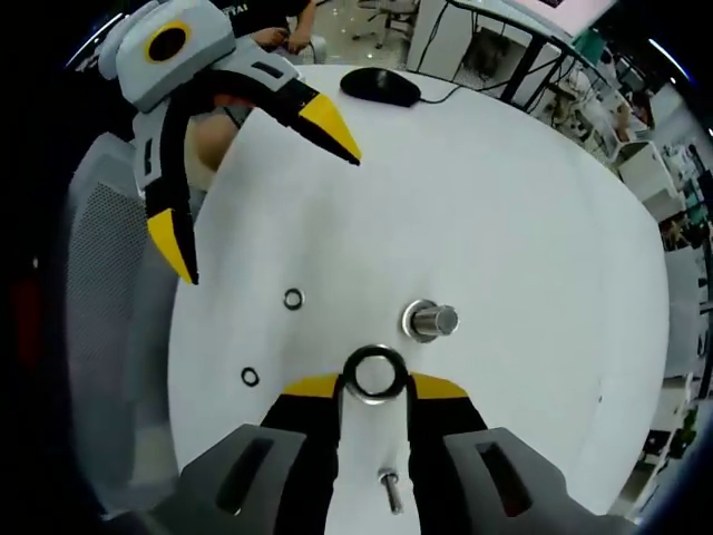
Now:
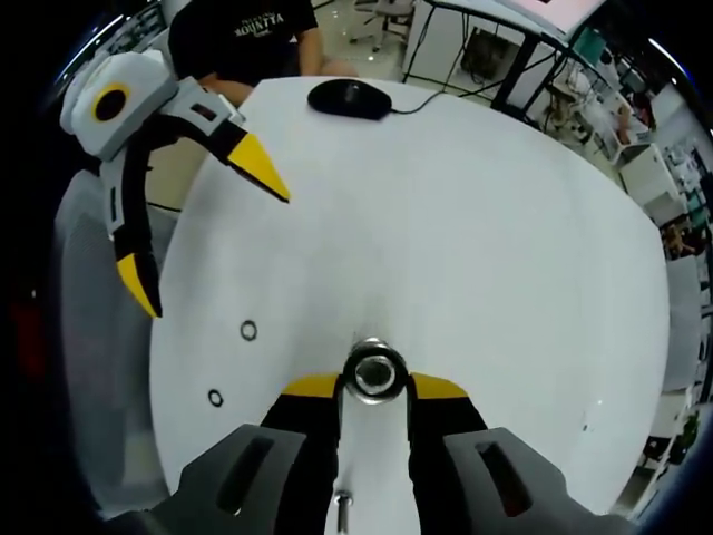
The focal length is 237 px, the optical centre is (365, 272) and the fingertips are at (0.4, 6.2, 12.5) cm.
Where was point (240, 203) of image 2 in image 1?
[275, 180]
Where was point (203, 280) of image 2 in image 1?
[238, 253]
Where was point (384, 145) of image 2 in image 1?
[414, 133]
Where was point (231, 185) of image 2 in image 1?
[266, 162]
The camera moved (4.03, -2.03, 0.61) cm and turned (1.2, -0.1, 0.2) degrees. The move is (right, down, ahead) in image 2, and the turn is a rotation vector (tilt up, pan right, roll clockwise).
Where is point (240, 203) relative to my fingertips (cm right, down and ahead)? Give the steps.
Match in image 1: (275, 180)
Lens distortion: too large to triangulate
Estimated depth ≈ 22.1 cm
Right of the camera ≈ -13.4 cm
Down from the camera ≈ -7.4 cm
Offset = (right, down, depth) − fingertips = (-13.4, -7.4, 22.1) − (0.4, 6.2, 12.5) = (-13.8, -13.6, 9.6) cm
Between the fingers? no
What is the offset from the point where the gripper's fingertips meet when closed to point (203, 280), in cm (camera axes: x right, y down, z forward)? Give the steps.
Match in image 1: (238, 253)
Lens distortion: too large to triangulate
Estimated depth ≈ 20.0 cm
Right of the camera ≈ -16.5 cm
Down from the camera ≈ 0.8 cm
Offset = (right, down, depth) − fingertips = (-16.5, 0.8, 20.0) − (0.4, 6.2, 12.5) = (-16.9, -5.4, 7.5) cm
Between the fingers? no
